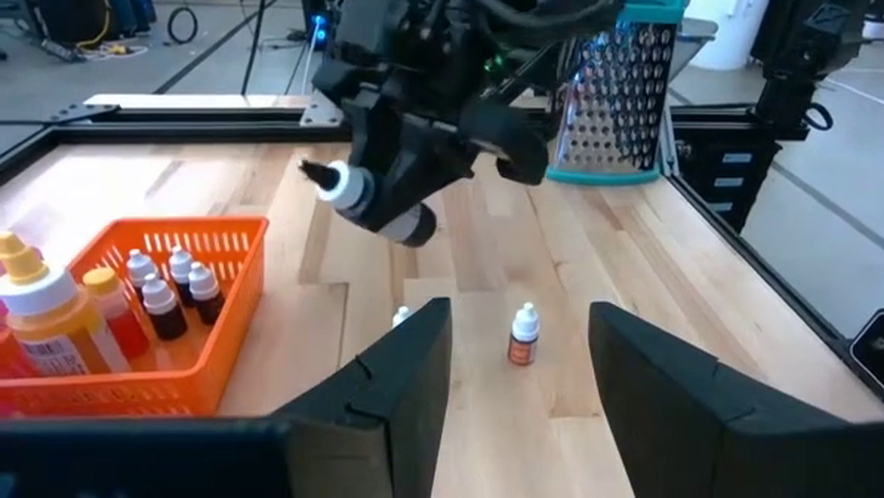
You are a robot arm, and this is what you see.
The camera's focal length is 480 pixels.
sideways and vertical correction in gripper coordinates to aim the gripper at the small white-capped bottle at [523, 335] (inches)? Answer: 0.8 in right / 4.6 in down
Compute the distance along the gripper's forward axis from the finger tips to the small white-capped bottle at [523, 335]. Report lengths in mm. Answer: ~182 mm
